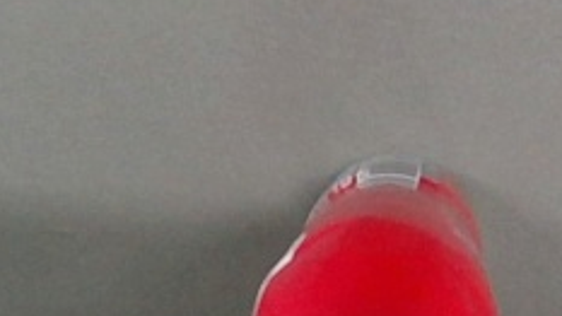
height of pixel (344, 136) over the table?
around 0 millimeters

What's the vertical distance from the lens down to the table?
around 293 millimeters

